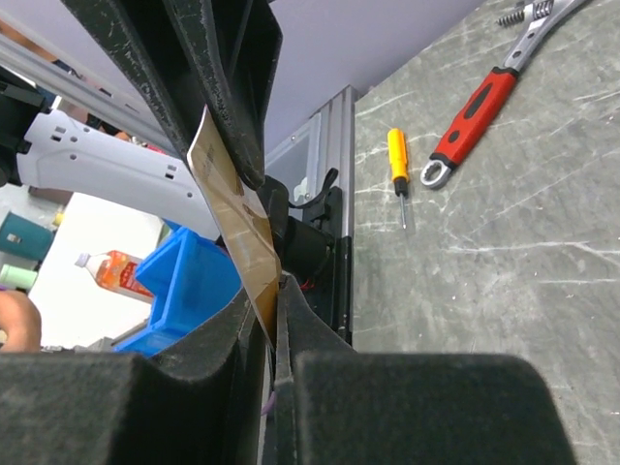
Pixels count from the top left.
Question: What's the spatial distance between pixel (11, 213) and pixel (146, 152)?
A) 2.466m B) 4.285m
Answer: A

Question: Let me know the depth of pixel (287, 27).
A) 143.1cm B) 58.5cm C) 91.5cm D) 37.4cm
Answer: B

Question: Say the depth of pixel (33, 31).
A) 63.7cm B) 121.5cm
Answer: A

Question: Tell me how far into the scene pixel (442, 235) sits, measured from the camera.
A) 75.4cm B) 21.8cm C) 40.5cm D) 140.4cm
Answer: C

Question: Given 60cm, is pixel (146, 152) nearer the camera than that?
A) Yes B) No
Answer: A

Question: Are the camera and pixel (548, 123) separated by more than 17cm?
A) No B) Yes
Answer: B

